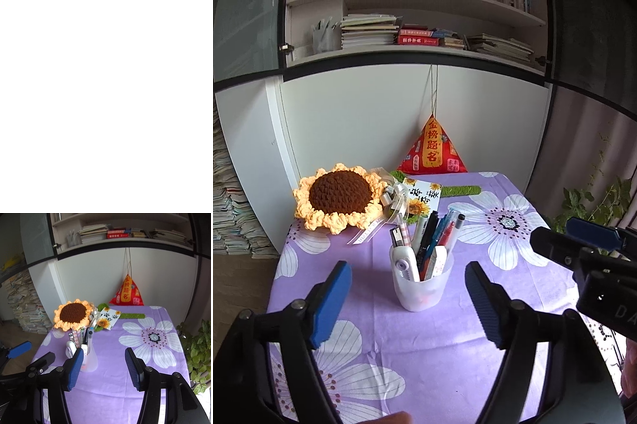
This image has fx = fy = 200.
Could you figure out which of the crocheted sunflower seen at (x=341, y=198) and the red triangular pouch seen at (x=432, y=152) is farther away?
The red triangular pouch.
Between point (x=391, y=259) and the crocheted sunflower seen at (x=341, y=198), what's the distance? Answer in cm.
About 19.3 cm.
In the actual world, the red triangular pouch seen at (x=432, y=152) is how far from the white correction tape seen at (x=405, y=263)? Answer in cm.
About 44.2 cm.
